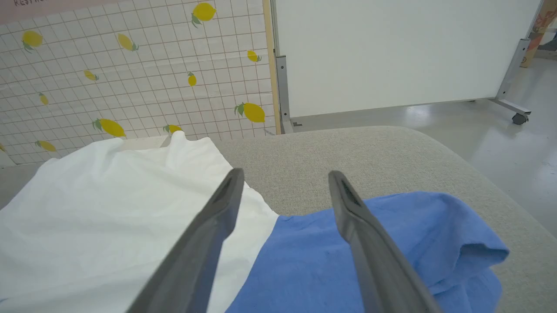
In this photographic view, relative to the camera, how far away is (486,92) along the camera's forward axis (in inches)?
40.73

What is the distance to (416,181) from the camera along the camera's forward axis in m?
0.278

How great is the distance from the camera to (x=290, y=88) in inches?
38.74

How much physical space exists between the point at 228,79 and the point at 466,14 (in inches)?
39.19

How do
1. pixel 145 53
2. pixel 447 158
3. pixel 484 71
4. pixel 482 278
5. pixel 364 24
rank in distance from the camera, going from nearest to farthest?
pixel 482 278
pixel 447 158
pixel 145 53
pixel 364 24
pixel 484 71

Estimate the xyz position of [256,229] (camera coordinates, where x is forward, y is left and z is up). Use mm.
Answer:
(222, 23, -77)

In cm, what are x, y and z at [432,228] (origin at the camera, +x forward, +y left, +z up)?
(19.4, -14.0, -6.8)

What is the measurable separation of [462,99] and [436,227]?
1205 mm

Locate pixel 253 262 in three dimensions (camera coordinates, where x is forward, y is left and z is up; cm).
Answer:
(19.1, 2.4, -9.6)

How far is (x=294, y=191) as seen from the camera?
266mm

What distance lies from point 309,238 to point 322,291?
0.045 m

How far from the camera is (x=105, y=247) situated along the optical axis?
217 mm

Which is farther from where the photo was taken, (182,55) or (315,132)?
(182,55)

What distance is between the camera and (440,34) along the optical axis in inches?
34.71

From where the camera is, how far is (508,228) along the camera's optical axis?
0.721 ft

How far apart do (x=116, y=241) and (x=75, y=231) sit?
0.205 ft

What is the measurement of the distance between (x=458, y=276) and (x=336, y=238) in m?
0.095

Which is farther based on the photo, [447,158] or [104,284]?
[447,158]

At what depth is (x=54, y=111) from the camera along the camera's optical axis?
807 mm

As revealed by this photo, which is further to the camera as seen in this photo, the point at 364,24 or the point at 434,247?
the point at 364,24

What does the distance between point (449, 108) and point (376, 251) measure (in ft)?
4.606

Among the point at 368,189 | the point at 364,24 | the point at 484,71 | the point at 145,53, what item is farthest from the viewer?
the point at 484,71

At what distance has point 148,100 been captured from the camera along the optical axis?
80.9 cm
